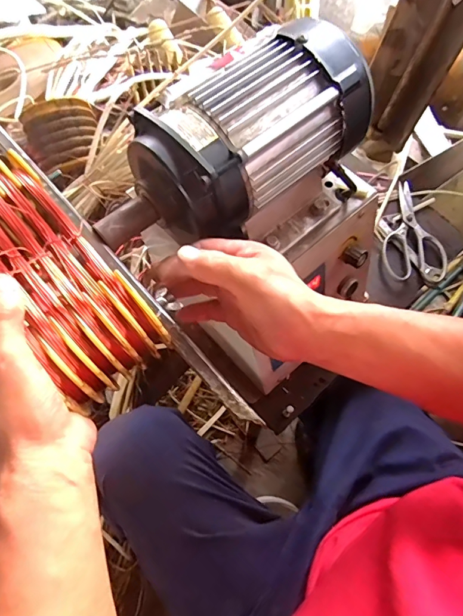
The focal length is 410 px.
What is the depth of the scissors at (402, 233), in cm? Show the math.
Edges: (397, 187), (445, 275)
True size across the line of sight ~ 16.8 cm
Apparent size = sqrt((445 - 397)**2 + (275 - 187)**2) = 100 px
Depth = focal length * true size / apparent size = 410 * 16.8 / 100 = 68.9 cm
